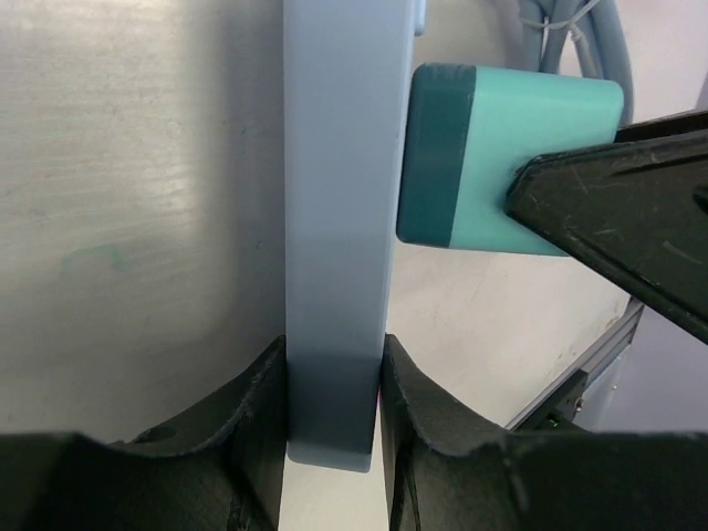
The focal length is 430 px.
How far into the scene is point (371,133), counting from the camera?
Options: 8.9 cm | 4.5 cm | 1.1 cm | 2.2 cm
8.9 cm

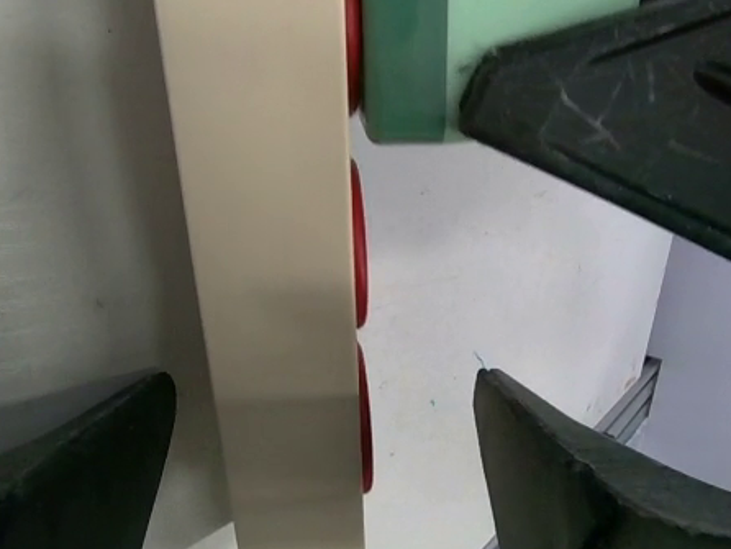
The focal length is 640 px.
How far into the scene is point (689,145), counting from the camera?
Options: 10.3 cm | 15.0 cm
10.3 cm

